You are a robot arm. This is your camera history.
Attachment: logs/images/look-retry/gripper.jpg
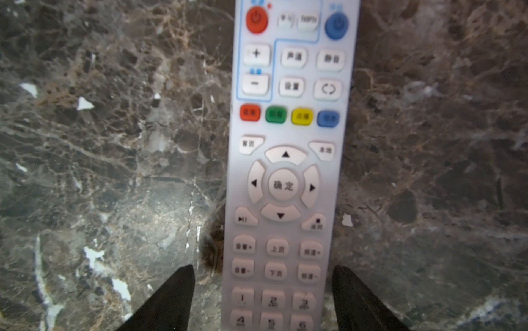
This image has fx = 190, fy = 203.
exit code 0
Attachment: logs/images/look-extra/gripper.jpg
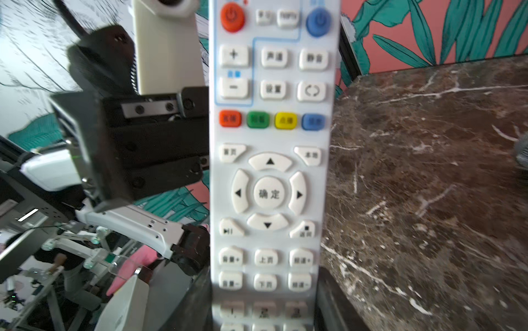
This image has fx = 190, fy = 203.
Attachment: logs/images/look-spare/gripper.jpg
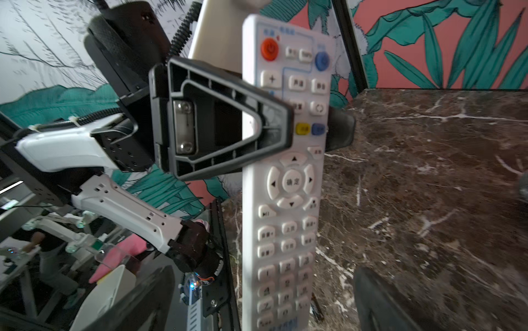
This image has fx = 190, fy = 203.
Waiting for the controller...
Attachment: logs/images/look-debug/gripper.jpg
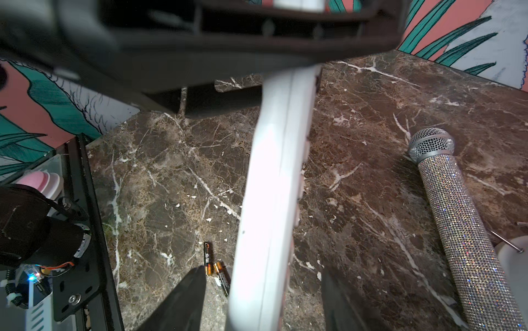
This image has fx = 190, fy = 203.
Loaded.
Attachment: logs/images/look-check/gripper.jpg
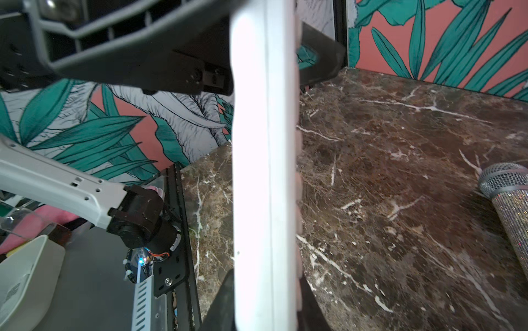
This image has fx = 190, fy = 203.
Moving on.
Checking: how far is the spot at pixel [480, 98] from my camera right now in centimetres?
around 39.8 centimetres
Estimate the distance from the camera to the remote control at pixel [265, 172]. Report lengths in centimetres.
around 5.1 centimetres
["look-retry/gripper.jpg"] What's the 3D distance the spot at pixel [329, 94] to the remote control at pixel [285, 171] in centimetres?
around 3.4 centimetres
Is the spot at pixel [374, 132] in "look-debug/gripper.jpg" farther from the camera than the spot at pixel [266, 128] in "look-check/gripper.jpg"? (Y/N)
Y
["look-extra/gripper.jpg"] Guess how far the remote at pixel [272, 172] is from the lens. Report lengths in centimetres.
around 6.8 centimetres
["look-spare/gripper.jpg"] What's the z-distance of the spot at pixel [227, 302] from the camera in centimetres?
around 40.1 centimetres
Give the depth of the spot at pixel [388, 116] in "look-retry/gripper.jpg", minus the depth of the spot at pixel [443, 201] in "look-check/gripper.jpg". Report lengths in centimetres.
-20.3 centimetres
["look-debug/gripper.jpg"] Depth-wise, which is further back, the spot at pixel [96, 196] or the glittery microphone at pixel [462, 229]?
the spot at pixel [96, 196]
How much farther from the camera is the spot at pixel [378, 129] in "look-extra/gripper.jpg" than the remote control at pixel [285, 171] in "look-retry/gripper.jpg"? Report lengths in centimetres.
39.0 centimetres
